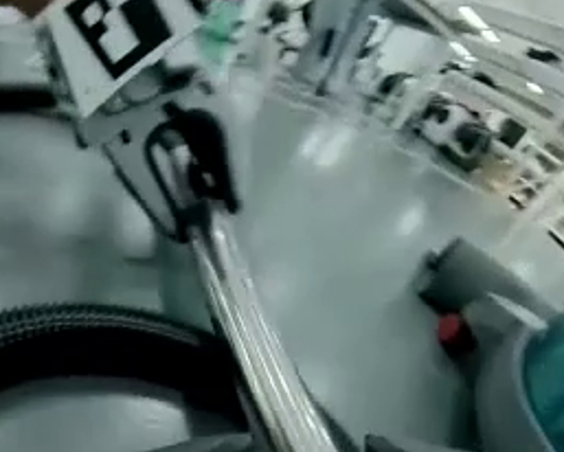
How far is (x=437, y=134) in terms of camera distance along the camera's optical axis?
288.6 cm

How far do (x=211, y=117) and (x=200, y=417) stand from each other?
0.220 m

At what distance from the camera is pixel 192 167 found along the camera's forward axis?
309mm

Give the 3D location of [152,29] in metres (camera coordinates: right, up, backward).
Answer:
(-0.080, 0.123, -0.189)

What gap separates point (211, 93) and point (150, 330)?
18.0 cm

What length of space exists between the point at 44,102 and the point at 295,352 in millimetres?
491

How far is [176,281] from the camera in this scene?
0.275 m

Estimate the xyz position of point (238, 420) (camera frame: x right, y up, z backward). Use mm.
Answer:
(-31, -129, -197)

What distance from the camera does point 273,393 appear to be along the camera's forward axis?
0.173 metres

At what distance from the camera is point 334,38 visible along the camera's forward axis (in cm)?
152.3

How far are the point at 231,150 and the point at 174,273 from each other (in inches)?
4.55

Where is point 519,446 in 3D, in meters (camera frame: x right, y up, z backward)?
(0.162, -0.146, -0.161)

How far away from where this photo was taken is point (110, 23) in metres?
0.176

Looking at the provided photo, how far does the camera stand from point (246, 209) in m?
0.441

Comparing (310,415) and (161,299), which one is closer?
(310,415)

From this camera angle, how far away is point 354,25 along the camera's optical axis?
156.1 cm

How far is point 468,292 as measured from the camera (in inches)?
15.24

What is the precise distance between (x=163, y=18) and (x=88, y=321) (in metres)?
0.187

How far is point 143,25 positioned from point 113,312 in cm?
17.4
